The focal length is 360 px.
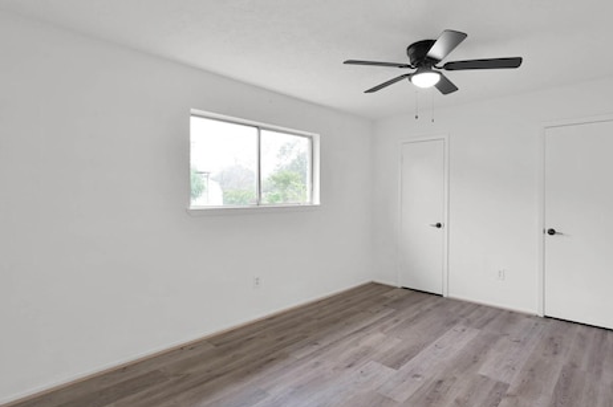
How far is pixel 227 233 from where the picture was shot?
358 centimetres

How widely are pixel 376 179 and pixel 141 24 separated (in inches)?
145

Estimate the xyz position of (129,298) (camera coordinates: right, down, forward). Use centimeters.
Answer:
(-137, 74, 294)

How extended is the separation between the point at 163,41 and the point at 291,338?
2679 mm

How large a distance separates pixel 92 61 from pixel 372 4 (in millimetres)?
2022

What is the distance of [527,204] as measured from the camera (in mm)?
3850

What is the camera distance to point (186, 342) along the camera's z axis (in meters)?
3.27

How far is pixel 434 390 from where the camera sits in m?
2.45

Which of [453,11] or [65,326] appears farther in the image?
[65,326]

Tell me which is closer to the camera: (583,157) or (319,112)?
(583,157)

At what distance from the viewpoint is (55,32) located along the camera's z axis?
2.54 m

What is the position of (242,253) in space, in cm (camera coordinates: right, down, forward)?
(-63, 50, 370)

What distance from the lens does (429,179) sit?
15.4 ft

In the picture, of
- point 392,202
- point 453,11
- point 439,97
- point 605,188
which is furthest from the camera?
point 392,202

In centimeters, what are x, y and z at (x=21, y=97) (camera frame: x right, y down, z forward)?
(-181, -68, 244)

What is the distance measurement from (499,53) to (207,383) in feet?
10.8

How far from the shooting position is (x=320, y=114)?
14.8 feet

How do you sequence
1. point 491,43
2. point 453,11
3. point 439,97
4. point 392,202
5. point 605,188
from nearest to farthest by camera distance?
point 453,11
point 491,43
point 605,188
point 439,97
point 392,202

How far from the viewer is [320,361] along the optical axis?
2915 millimetres

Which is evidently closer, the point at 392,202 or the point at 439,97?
the point at 439,97

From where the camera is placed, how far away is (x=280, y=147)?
13.7 feet

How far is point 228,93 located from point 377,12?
1.79 m

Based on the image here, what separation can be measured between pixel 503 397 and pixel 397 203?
3.02m
